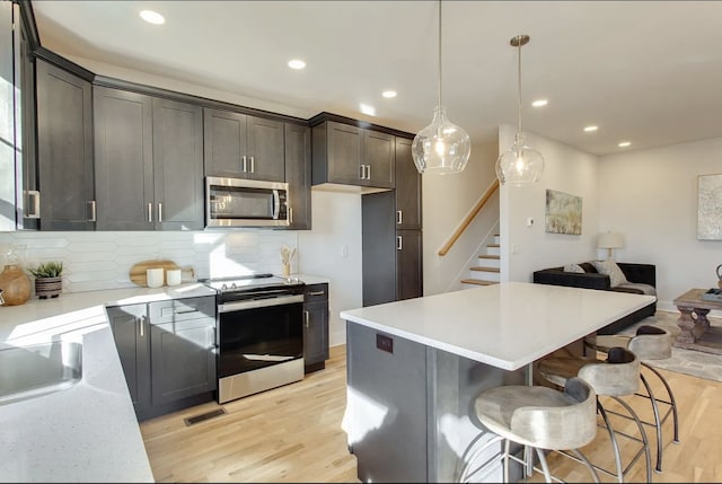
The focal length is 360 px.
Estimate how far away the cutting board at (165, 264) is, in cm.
283.2
